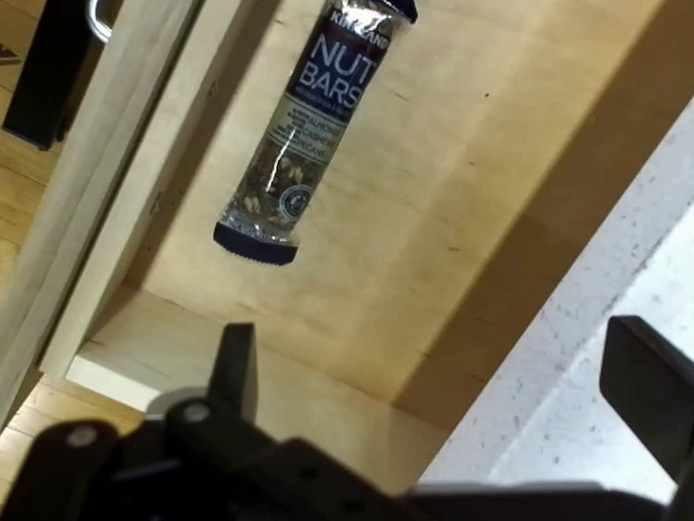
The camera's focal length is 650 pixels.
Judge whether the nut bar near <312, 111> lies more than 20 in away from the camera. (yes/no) no
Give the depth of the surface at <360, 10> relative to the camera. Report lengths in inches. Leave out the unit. 12.1
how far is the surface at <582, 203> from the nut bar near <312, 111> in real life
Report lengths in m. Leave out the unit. 0.158
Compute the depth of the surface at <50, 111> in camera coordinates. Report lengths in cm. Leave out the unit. 91.7
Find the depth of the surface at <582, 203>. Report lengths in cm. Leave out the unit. 36.3
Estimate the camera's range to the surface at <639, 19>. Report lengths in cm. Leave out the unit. 33.4
